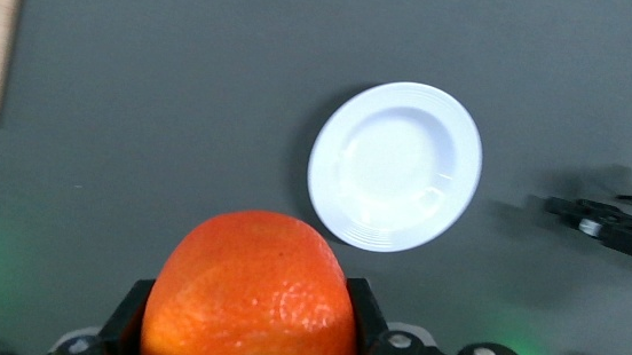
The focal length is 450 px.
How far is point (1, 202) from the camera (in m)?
0.514
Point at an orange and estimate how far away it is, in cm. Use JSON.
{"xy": [249, 328], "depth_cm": 11.3}
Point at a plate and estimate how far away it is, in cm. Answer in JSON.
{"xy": [396, 156], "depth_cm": 56.8}
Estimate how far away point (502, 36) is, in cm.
55.1
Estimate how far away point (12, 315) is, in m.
0.556
